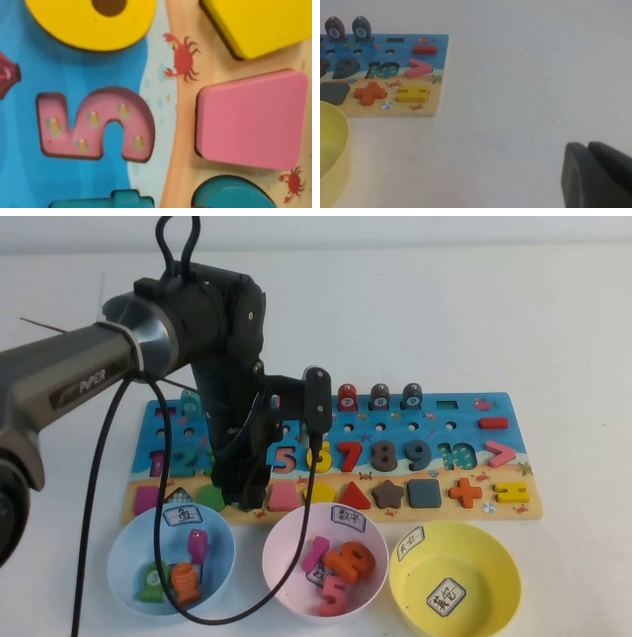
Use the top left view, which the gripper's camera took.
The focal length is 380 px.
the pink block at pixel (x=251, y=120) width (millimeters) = 35
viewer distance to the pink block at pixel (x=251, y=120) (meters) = 0.128
